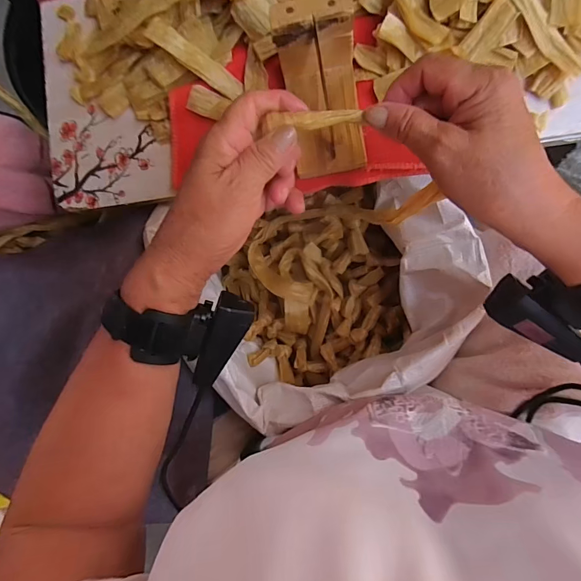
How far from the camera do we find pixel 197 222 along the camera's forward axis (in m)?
0.24

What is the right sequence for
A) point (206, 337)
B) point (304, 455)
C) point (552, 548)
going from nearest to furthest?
point (552, 548)
point (304, 455)
point (206, 337)

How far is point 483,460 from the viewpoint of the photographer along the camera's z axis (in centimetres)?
23.3

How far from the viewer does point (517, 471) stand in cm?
21.8

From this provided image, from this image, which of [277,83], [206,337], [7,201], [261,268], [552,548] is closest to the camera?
[552,548]

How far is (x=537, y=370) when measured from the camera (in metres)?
0.34

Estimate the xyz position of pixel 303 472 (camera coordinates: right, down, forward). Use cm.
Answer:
(0.8, 10.2, 22.4)

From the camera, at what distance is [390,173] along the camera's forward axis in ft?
1.11

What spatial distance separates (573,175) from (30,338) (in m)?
0.82

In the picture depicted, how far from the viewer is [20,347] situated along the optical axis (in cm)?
43.9

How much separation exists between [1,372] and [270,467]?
395 mm

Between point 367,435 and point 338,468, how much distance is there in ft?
0.13

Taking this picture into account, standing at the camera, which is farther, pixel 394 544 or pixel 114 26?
pixel 114 26

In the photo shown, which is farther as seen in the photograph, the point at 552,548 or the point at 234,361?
the point at 234,361

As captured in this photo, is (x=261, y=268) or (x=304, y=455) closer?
(x=304, y=455)

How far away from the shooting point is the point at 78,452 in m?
0.25

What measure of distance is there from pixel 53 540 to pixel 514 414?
364mm

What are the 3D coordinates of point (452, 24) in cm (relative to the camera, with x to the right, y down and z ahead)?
(13.4, -21.9, 31.2)

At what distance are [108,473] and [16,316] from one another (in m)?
0.27

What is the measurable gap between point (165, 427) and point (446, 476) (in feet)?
0.65

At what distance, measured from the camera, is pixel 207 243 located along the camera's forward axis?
0.24 metres

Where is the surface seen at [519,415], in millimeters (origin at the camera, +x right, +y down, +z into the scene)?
(209, 113, 355)

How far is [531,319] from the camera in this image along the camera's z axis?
0.26 m
